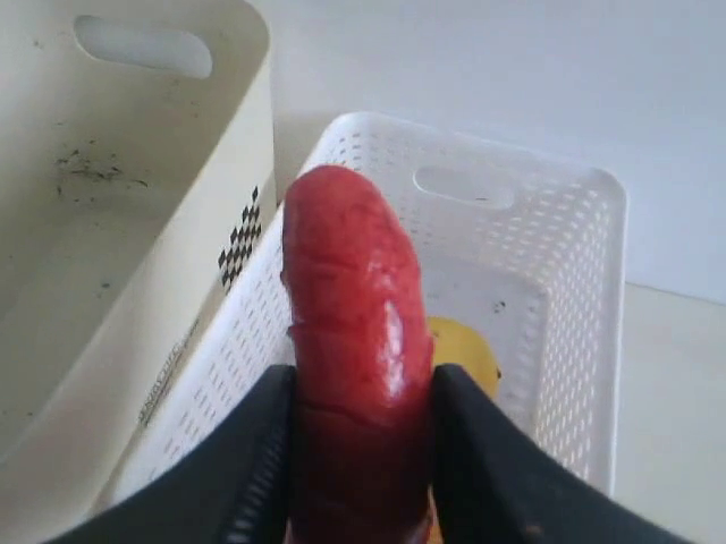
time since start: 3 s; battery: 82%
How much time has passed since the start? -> 3 s
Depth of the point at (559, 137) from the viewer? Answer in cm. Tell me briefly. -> 27.1 cm.
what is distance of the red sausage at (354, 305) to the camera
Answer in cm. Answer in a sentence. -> I'd estimate 9.3 cm.
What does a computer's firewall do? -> It monitors network traffic and blocks connections that aren't allowed.
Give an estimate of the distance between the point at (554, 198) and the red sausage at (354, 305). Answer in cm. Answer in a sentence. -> I'd say 21.5 cm.
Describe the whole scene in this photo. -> A gripper with two dark fingers is holding a shiny red sausage-shaped item. Behind it is a white basket with small holes, with a rounded yellow object inside. Part of another pale container with a handle slot is on the left.
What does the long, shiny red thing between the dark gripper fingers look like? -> A sausage
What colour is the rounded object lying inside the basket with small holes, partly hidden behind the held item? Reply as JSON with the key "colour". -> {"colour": "yellow"}
